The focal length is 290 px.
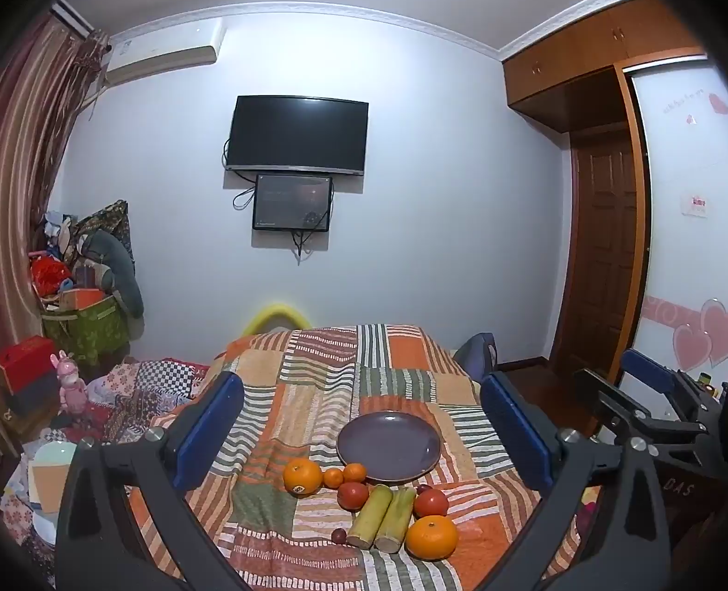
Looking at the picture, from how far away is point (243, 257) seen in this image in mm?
1424

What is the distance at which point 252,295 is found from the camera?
1478 mm

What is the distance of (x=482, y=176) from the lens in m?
1.626

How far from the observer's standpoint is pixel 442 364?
2.725ft

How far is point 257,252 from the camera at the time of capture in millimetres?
1437

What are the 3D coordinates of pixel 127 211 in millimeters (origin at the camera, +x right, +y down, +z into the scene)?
(-1342, -469, 1147)

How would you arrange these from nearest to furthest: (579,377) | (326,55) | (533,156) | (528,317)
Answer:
(579,377) → (326,55) → (533,156) → (528,317)

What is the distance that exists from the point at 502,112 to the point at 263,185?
1.694 m

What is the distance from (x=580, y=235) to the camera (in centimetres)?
172.0

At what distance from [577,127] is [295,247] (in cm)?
230.8

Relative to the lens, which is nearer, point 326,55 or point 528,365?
point 326,55

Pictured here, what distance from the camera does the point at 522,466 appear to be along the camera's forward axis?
7.6cm

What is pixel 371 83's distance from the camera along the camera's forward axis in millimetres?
1345

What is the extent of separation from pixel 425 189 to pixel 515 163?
2.595 ft

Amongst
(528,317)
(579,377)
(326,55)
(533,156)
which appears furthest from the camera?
(528,317)

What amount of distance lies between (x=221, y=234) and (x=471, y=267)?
1.509 metres

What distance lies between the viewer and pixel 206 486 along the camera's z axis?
326mm

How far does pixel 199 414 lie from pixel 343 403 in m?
0.559

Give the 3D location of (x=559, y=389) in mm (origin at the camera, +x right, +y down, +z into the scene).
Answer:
(1526, 739, 1763)

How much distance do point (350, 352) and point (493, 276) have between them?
1377 mm

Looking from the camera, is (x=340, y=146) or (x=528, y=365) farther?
(x=528, y=365)

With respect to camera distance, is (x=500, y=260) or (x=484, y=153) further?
(x=500, y=260)

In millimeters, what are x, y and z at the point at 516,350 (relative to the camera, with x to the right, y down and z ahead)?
(1218, 441, 2021)
